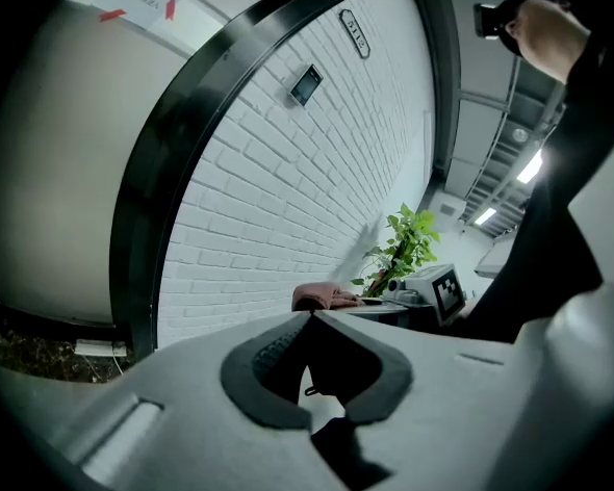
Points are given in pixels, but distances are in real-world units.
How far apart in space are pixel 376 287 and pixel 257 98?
1.550 meters

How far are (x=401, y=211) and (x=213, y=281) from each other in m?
1.597

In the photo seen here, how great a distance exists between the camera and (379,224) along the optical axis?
1.562m

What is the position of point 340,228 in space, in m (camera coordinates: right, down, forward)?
(0.223, -0.113, 1.015)

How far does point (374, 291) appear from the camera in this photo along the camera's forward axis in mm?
1387

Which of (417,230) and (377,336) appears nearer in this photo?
(377,336)

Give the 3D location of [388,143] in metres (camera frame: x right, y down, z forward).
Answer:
(0.607, -0.765, 0.955)

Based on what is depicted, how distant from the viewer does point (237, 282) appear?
624 mm

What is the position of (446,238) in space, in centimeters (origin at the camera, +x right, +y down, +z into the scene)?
(407.5, -16.4, 364.5)

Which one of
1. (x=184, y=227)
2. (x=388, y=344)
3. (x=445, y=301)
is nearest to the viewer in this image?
(x=388, y=344)

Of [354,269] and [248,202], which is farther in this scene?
[354,269]

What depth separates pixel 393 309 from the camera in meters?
0.160

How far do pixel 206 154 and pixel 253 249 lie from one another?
370 mm

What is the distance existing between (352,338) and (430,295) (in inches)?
5.91

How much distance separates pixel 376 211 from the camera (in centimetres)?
133.6

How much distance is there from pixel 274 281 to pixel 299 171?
0.539 metres

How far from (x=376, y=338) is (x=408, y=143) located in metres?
1.851

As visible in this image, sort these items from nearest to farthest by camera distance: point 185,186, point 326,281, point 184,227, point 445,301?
point 445,301
point 185,186
point 184,227
point 326,281

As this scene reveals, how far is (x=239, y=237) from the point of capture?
1.759 feet

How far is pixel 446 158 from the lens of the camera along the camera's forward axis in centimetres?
253.8

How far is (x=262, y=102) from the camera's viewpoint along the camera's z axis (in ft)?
1.161

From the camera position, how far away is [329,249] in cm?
103.0

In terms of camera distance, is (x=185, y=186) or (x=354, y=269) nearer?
(x=185, y=186)
